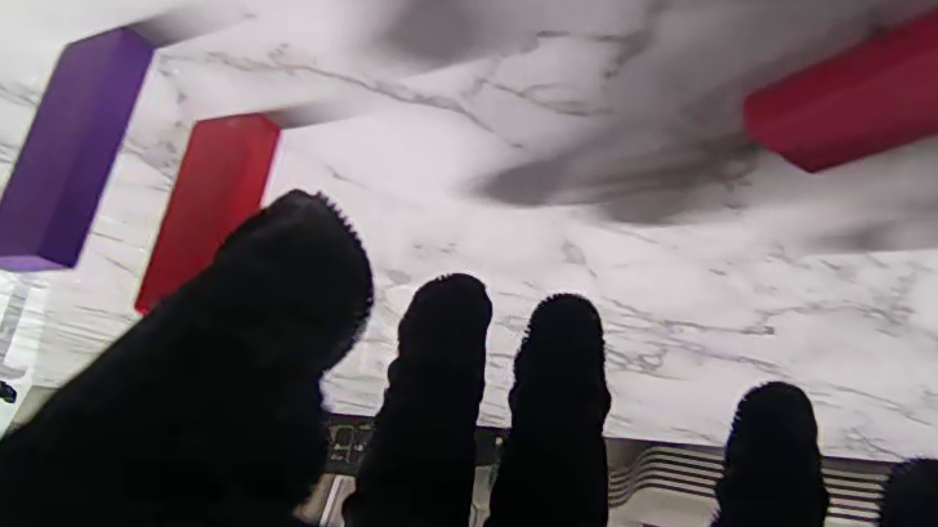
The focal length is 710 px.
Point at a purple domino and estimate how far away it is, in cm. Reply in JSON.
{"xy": [75, 137], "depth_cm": 11.5}
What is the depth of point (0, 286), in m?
0.342
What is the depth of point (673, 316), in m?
0.233
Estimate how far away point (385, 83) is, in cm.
12.7
